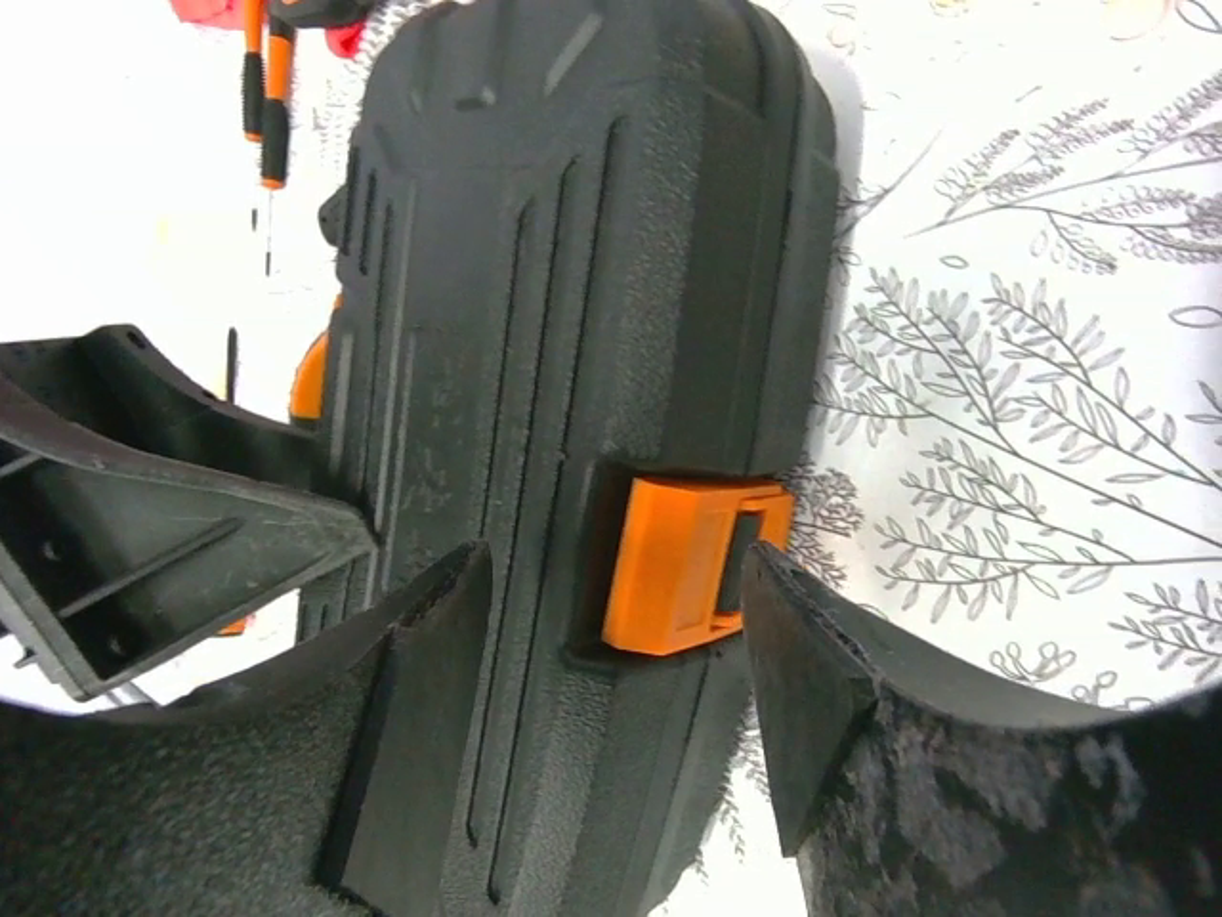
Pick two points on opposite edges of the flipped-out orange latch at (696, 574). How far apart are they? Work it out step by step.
Actual span ≈ 3.6 cm
Edge pixels: (681, 650), (715, 483)
Span in the image = √((715 − 681)² + (650 − 483)²) = 170 px
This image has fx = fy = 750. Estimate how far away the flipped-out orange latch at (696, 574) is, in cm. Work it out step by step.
Distance from the camera = focal length × actual span / span in the image = 750 × 3.6 / 170 = 15.9 cm
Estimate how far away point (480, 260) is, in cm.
17.4
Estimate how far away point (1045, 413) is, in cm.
15.4
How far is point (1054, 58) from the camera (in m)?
0.153
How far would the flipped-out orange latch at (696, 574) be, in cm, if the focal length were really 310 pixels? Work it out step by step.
Distance from the camera = focal length × actual span / span in the image = 310 × 3.6 / 170 = 6.6 cm
